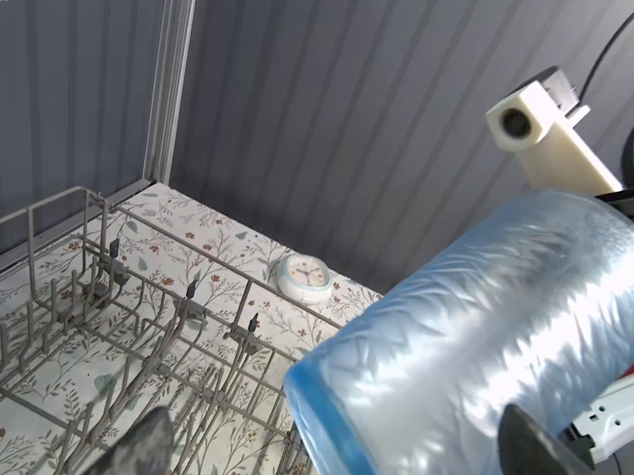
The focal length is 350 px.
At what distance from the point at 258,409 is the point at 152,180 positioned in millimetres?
536

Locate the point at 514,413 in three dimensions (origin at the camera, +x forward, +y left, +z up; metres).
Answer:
(0.087, -0.049, -0.041)

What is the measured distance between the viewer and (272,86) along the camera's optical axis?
0.651 meters

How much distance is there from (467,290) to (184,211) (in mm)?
677

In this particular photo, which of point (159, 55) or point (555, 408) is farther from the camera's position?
point (159, 55)

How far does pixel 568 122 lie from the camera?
21.0 centimetres

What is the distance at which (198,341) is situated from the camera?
52.3cm

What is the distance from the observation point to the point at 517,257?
12.9 centimetres

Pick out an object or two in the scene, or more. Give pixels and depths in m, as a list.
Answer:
- small white clock (303, 278): 0.649 m

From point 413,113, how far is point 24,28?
54.1 centimetres

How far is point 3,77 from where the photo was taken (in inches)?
16.75

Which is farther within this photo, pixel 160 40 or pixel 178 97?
pixel 178 97

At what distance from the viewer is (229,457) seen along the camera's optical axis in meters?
0.423

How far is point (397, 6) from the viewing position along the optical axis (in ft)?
1.768

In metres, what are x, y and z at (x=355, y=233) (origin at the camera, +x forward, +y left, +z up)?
(0.747, -0.082, 0.010)

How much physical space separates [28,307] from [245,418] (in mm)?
292

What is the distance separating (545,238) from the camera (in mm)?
133

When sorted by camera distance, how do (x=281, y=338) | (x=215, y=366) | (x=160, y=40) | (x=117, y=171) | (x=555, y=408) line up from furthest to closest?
(x=117, y=171), (x=160, y=40), (x=281, y=338), (x=215, y=366), (x=555, y=408)
